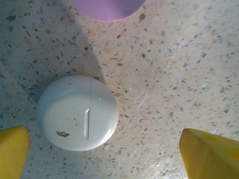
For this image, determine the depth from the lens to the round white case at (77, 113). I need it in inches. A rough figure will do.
The camera is 4 in from the round white case at (77, 113).
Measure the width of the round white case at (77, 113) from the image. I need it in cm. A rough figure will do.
Probably around 5 cm.
